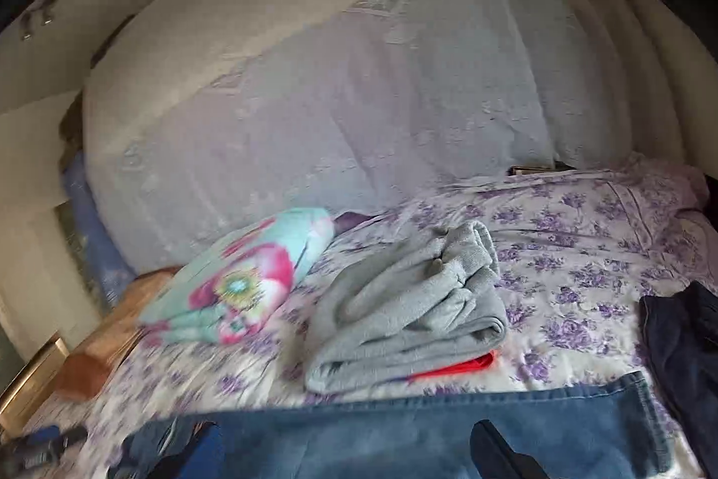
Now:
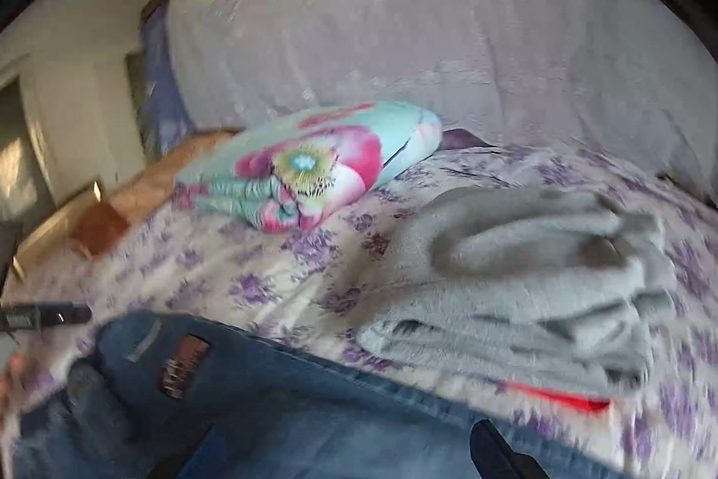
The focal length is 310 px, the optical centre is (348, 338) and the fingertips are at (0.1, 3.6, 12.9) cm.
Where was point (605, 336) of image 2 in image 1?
[455, 315]
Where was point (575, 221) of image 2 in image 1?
[414, 257]
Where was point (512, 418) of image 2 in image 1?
[423, 394]
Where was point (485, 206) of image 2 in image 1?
[363, 272]
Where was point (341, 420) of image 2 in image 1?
[312, 431]
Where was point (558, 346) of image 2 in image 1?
[426, 337]
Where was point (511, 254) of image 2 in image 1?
[377, 298]
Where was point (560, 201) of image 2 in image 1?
[408, 246]
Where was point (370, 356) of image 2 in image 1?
[322, 396]
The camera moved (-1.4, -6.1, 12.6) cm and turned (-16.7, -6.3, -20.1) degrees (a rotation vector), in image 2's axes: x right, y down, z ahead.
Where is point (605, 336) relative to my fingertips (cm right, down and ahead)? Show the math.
In image 1: (455, 315)
Lens distortion: too large to triangulate
Depth ≈ 14.8 cm
Right of the camera ≈ 16.6 cm
Down from the camera ≈ -0.1 cm
Offset = (right, down, depth) − fingertips = (16.6, -0.1, 14.8) − (0.1, 3.6, 12.9) = (16.5, -3.7, 1.9) cm
Between the fingers? no
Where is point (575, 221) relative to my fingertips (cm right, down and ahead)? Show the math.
In image 1: (414, 257)
Lens distortion: too large to triangulate
Depth ≈ 16.9 cm
Right of the camera ≈ 16.7 cm
Down from the camera ≈ -8.5 cm
Offset = (right, down, depth) − fingertips = (16.7, -8.5, 16.9) − (0.1, 3.6, 12.9) = (16.6, -12.1, 4.0) cm
Between the fingers? no
